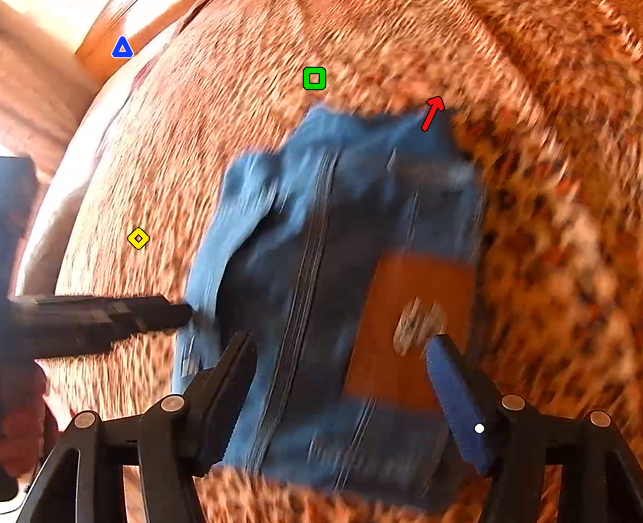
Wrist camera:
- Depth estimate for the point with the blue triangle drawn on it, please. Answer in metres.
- 1.711 m.
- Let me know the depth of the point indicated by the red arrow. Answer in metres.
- 0.260 m.
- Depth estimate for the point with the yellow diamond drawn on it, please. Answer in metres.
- 0.445 m.
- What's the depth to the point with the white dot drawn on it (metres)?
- 0.067 m.
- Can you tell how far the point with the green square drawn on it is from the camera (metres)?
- 0.364 m.
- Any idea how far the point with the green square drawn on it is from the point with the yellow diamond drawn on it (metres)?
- 0.346 m.
